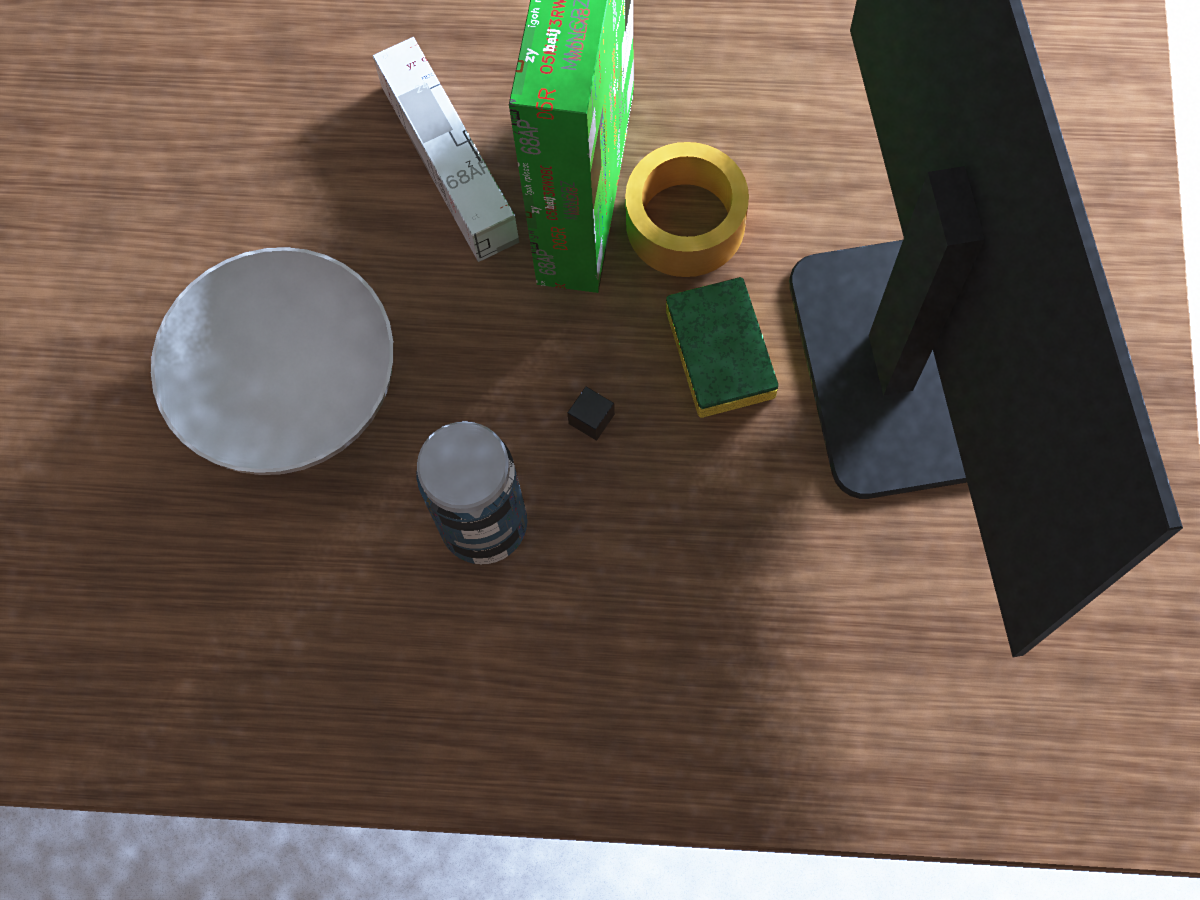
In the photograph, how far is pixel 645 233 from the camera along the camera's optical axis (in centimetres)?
122.6

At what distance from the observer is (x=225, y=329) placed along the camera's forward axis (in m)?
1.240

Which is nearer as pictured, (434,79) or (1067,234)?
(1067,234)

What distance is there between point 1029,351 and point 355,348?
57.2 cm

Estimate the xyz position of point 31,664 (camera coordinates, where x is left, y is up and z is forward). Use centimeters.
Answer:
(45.1, -17.0, 117.0)

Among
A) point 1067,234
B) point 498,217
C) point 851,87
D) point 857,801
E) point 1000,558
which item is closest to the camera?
point 1067,234

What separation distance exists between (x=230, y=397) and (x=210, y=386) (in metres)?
0.019

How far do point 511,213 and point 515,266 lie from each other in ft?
0.183

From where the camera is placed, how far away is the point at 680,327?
122.0cm

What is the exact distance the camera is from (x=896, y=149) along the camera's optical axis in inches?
45.22

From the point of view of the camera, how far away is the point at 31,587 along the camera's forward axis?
119.1 centimetres

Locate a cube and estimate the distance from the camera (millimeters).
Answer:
(591, 413), 1197 millimeters

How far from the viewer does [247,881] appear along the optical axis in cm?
173.0

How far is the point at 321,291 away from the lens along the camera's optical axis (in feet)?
4.065

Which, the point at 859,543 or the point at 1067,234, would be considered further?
the point at 859,543

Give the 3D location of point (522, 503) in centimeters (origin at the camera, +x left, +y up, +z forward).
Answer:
(6.0, -4.1, 114.2)

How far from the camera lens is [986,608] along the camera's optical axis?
1164mm

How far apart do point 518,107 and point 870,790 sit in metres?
0.569
